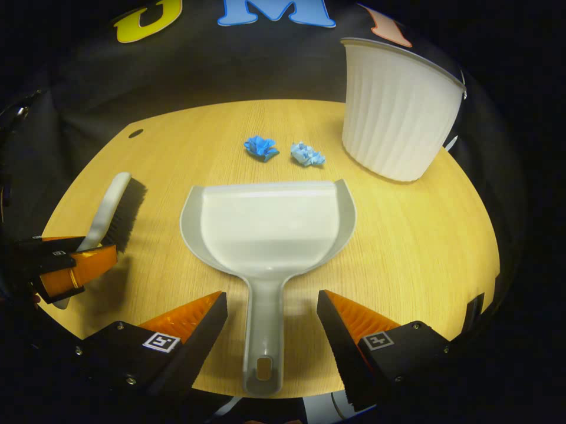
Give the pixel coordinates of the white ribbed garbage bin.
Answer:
(396,112)

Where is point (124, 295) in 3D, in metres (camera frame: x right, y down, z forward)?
(-0.206, 0.117, 0.164)

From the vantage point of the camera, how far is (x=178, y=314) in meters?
0.10

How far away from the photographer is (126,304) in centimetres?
15.7

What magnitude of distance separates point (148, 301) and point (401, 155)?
16.00 inches

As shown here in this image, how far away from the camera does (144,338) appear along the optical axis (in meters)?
0.05

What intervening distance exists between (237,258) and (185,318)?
4.46 inches

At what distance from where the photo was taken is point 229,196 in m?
0.25

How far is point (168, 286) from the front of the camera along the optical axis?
180 millimetres

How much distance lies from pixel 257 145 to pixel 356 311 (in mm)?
287

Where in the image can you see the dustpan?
[269,227]

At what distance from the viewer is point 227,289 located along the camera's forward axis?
184 millimetres

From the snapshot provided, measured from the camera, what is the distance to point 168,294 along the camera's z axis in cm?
17.4

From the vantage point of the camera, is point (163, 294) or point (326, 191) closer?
point (163, 294)

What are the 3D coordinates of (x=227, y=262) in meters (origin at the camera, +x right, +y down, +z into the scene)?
(-0.060, 0.062, 0.200)

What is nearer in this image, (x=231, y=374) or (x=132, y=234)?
(x=231, y=374)

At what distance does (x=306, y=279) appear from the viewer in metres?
0.20

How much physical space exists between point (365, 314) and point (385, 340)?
3.9cm
